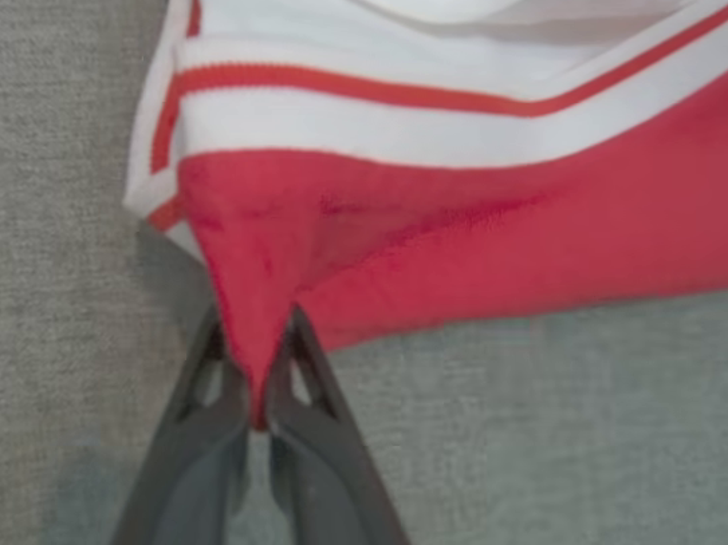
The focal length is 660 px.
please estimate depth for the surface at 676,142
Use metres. It's roughly 0.167 metres from the lens.
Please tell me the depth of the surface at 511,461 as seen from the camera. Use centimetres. It's about 15.3 centimetres away.
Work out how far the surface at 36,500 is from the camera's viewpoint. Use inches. 4.6 inches or so.
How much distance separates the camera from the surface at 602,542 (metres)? The surface at 602,542 sits about 0.158 metres away.
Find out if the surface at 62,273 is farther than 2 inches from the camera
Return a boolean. True
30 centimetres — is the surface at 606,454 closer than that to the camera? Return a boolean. True
